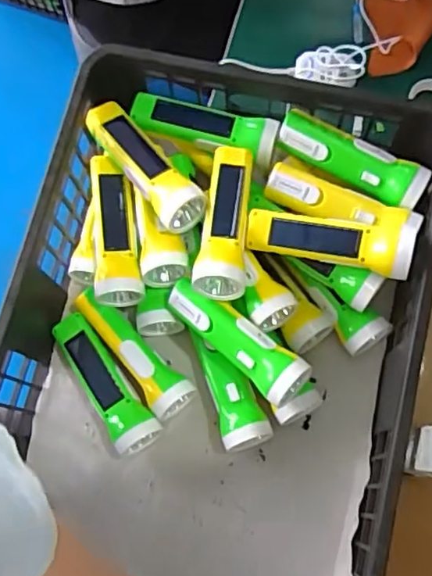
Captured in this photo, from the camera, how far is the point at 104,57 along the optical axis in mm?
654

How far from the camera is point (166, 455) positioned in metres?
0.64

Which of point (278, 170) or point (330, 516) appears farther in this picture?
point (278, 170)

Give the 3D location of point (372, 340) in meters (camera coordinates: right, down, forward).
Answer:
(0.176, 0.061, 0.648)

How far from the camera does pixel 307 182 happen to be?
638 mm

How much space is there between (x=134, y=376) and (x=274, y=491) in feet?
0.64

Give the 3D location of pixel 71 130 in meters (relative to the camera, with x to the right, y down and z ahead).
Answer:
(-0.149, -0.160, 0.632)

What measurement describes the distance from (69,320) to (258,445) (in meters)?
0.26

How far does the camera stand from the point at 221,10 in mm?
1067

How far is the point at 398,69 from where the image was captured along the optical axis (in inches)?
31.32

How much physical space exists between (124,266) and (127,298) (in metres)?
0.04

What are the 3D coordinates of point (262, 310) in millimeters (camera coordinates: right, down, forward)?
(49, 26, 605)

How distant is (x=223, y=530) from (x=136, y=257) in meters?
0.31

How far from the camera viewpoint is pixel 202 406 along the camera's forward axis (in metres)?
0.65

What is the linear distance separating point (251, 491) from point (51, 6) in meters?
1.61

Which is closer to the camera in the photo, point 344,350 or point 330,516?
point 330,516

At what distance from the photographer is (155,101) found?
693 millimetres

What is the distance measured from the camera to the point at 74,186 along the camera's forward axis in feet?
2.19

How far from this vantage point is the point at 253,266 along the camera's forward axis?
625 millimetres

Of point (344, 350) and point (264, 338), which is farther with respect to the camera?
point (344, 350)

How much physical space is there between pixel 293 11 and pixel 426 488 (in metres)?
0.68
